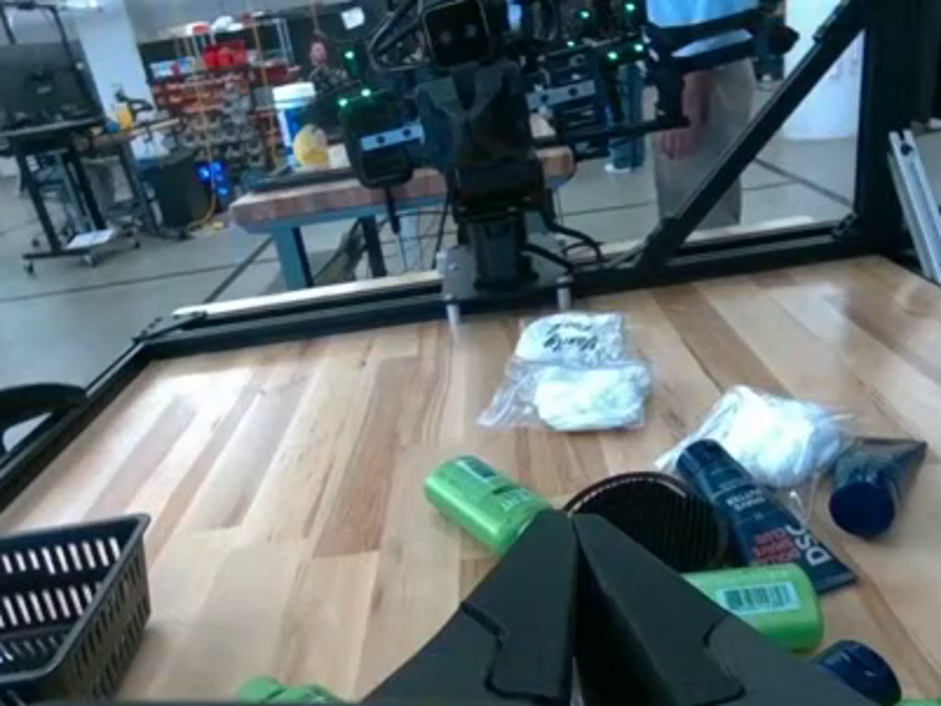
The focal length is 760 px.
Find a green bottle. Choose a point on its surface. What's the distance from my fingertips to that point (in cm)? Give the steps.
Where the fingertips would meet: pixel (568, 562), depth ~ 11.0 cm
Green bottle: pixel (475, 493), depth ~ 40.5 cm
Forward = object depth - fingertip depth = 40.5 - 11.0 = 29.5 cm
Right of the fingertips ~ -2.2 cm
Down from the fingertips ~ 1.5 cm
Total distance = sqrt(forward**2 + right**2 + down**2) = sqrt(29.5**2 + (-2.2)**2 + 1.5**2) = 29.6 cm
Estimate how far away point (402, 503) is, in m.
0.458
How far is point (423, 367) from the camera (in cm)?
64.3
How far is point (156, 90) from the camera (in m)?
4.090
